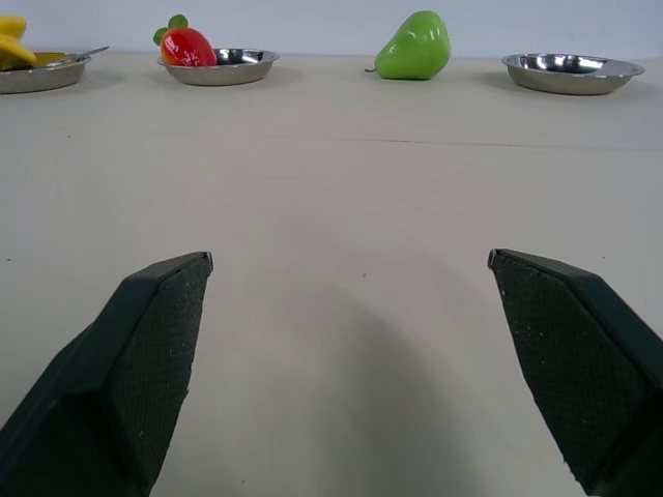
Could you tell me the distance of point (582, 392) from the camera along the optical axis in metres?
0.07

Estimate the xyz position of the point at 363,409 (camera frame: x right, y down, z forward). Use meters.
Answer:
(0.012, 0.050, 0.122)

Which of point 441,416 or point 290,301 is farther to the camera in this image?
point 290,301

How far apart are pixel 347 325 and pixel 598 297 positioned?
0.306ft

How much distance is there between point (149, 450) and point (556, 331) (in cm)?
7.4

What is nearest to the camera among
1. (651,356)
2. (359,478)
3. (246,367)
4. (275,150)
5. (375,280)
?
(651,356)

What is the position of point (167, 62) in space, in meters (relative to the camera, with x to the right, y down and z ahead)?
(-0.184, -0.212, 0.480)

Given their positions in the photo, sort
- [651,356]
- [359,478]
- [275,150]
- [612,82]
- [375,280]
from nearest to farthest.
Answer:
[651,356] < [359,478] < [375,280] < [275,150] < [612,82]

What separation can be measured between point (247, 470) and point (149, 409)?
1.99 inches

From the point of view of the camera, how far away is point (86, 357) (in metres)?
0.06

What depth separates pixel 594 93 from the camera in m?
0.45

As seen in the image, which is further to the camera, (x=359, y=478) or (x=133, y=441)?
(x=359, y=478)

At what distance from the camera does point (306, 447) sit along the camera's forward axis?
112mm

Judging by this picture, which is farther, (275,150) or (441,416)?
(275,150)

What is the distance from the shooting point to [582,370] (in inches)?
2.67

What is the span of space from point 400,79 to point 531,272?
0.49 m

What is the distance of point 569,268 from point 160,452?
83mm

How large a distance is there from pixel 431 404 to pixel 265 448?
5.0cm

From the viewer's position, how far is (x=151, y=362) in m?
0.07

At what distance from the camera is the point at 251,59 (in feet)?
1.75

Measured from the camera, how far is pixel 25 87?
17.53 inches

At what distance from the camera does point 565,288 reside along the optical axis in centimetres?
7.4

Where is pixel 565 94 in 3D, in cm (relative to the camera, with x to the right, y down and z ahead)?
(27.3, -16.8, 46.0)
